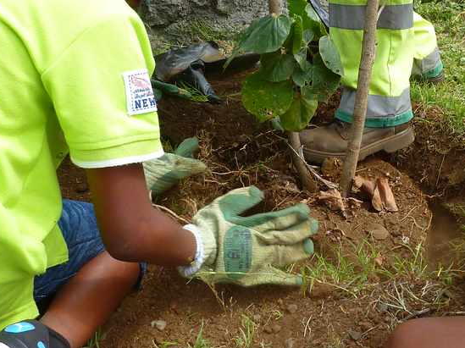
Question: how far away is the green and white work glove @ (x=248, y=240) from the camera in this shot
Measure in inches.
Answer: 55.0 in

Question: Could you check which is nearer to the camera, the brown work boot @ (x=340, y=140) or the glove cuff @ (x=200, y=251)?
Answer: the glove cuff

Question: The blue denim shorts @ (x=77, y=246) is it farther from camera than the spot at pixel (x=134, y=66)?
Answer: yes

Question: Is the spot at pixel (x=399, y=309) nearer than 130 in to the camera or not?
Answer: yes

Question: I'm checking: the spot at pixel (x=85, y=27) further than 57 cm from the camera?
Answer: yes

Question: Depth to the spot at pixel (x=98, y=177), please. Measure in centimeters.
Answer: 109.8 cm

